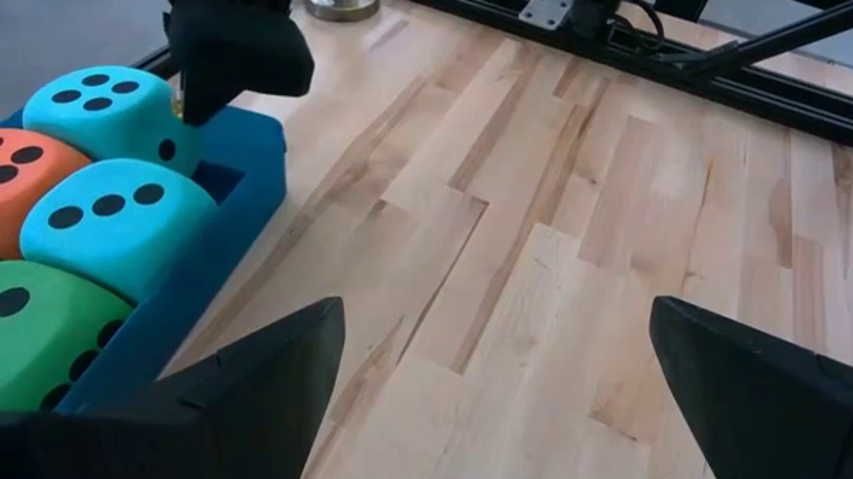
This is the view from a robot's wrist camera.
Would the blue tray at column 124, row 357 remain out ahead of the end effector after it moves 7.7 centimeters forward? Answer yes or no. Yes.
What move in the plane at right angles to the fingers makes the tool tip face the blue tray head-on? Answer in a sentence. In the plane at right angles to the fingers, the tool must move to align with the blue tray by 19.7 centimeters left and 9.7 centimeters down.
